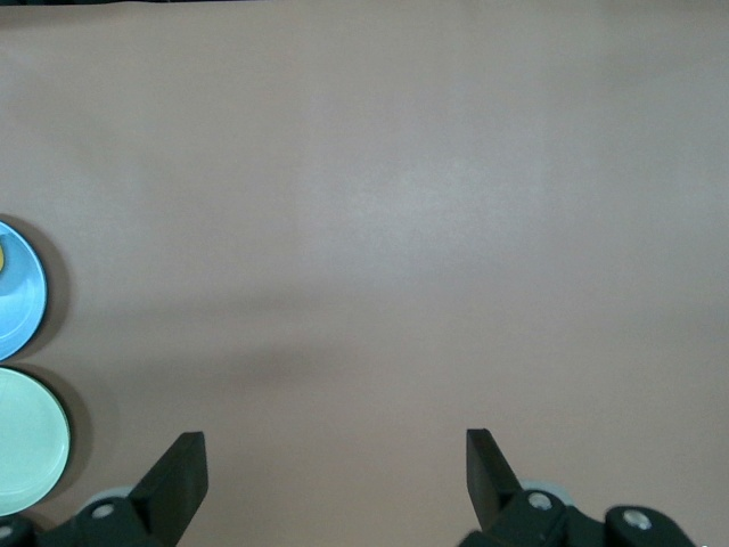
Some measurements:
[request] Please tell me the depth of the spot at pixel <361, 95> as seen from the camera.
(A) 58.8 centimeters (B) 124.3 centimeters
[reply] (A)
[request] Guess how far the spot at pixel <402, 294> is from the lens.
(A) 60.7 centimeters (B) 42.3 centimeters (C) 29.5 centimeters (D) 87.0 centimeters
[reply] (A)
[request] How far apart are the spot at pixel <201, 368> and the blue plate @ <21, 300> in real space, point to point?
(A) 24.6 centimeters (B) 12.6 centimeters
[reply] (A)
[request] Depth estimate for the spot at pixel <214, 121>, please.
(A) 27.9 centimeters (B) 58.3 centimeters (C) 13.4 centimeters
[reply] (B)
